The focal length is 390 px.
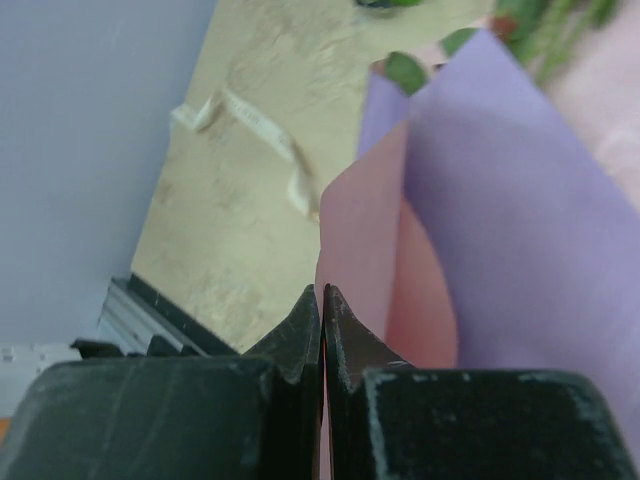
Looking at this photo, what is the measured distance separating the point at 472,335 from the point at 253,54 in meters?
0.495

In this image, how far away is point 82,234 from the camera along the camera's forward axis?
64.8 cm

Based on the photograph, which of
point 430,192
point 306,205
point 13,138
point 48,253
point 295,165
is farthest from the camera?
point 48,253

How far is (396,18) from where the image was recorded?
0.418 meters

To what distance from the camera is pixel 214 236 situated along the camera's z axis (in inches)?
21.59

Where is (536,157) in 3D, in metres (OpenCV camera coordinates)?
(0.147, -0.063, 0.276)

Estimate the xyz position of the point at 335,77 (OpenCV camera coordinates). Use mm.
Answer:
(9, -198, 459)

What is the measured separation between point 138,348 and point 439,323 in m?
0.514

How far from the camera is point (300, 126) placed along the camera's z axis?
481mm

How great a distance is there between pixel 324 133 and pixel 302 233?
11.8 cm

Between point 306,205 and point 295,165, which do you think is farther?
point 295,165

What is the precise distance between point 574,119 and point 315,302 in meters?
0.281

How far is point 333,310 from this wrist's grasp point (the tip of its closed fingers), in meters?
0.037

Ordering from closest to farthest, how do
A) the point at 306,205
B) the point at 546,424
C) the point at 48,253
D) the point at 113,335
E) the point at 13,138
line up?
1. the point at 546,424
2. the point at 306,205
3. the point at 13,138
4. the point at 48,253
5. the point at 113,335

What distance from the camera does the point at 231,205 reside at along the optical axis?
0.537m

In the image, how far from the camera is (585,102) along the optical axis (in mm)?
291

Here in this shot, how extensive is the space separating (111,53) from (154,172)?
0.196 metres

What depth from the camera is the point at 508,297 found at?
28.2cm

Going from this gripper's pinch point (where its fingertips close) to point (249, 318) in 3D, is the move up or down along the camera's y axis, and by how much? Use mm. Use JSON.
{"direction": "down", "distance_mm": 69}

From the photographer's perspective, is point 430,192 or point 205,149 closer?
point 430,192

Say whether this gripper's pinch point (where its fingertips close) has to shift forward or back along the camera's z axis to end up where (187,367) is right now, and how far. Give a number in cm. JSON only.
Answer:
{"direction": "back", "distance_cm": 11.5}

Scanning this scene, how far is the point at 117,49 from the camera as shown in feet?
2.006

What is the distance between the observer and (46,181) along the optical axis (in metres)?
0.593

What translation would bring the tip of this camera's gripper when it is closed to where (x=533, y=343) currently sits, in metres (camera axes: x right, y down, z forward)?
(0.143, 0.049, 0.119)

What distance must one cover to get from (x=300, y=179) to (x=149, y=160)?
1.280 ft

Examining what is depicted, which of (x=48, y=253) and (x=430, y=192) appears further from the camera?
(x=48, y=253)

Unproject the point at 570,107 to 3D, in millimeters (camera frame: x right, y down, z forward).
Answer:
(185, -106, 297)
